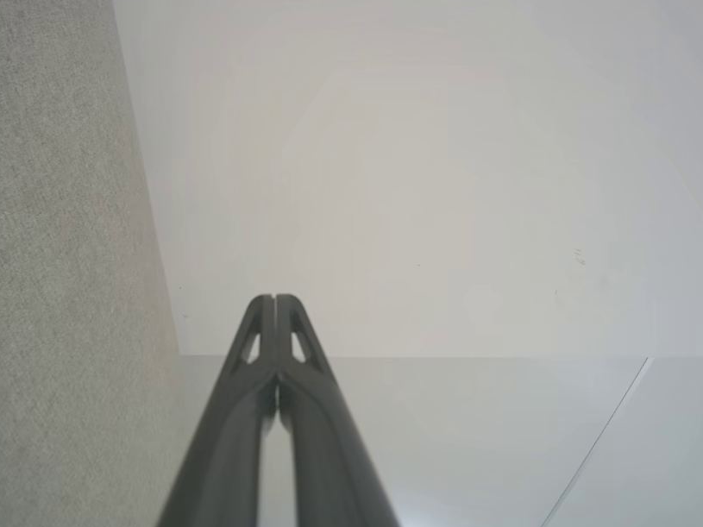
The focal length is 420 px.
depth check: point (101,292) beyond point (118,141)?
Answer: No
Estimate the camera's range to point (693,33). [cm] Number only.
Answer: 46.8
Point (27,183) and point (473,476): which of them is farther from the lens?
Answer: point (473,476)
